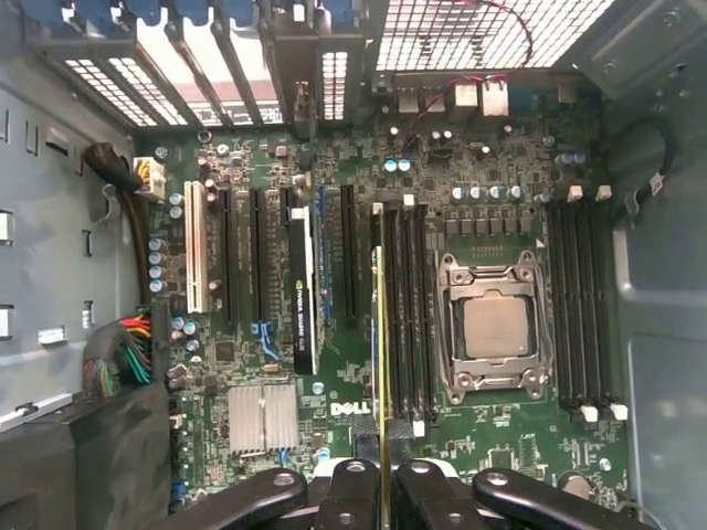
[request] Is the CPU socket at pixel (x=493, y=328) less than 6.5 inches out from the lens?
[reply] No
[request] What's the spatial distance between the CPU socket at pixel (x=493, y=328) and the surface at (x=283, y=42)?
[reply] Around 8.4 inches
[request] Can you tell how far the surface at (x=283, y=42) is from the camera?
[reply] Around 7.7 inches
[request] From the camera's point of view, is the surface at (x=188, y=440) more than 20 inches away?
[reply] No
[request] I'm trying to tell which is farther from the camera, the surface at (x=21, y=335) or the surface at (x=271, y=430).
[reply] The surface at (x=271, y=430)
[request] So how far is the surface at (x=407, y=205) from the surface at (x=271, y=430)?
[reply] Around 6.7 inches
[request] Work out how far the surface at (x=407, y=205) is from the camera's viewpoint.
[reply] Around 11.2 inches
